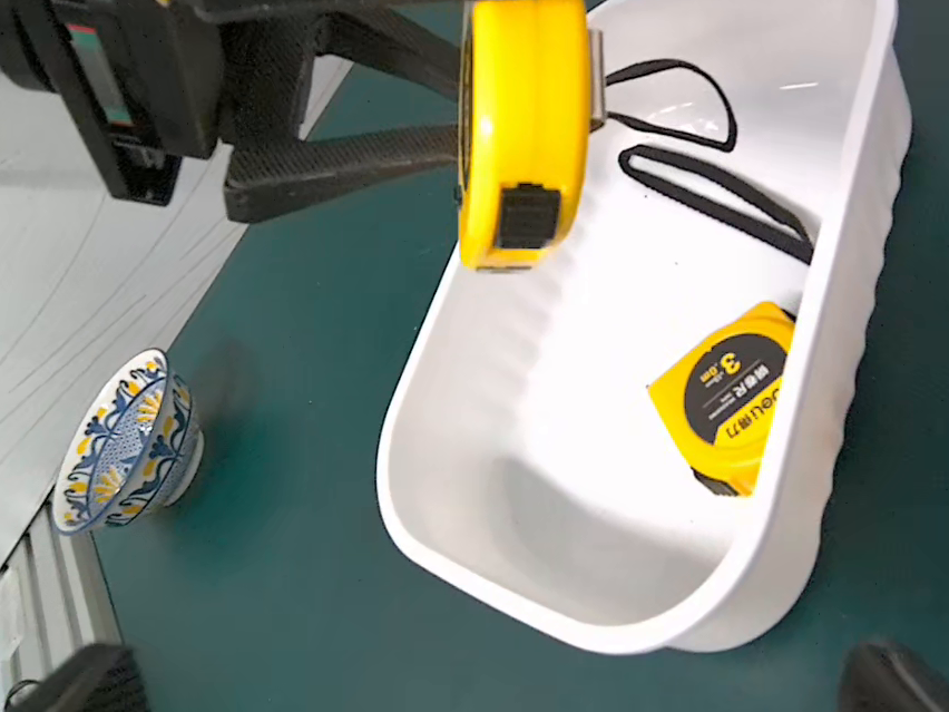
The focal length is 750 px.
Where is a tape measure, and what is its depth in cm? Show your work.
Pixel: (528, 91)
Opposite edges: (460, 129), (593, 129)
Size in the image = 593 - 460 = 133 px
True size: about 2.5 cm
Depth = focal length * true size / size in the image = 750 * 2.5 / 133 = 14.1 cm
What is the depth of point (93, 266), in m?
0.628
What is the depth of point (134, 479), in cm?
46.6
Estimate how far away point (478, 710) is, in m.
0.290
